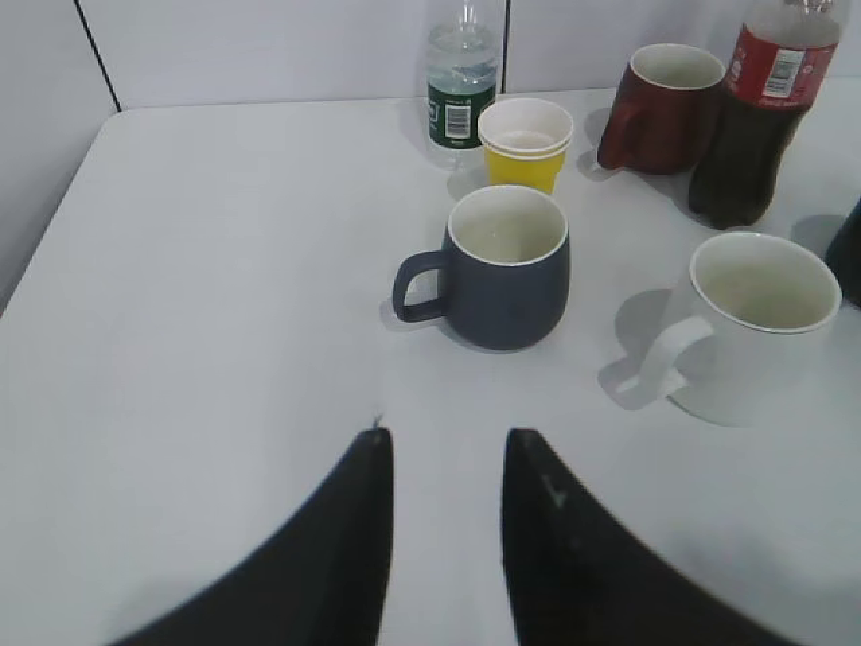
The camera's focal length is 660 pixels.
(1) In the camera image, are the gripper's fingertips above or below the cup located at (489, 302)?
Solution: below
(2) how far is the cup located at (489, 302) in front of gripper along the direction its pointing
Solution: around 28.5 cm
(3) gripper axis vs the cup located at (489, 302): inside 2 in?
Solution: no
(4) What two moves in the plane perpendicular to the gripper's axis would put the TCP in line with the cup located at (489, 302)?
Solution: right by 3.2 cm, down by 7.3 cm
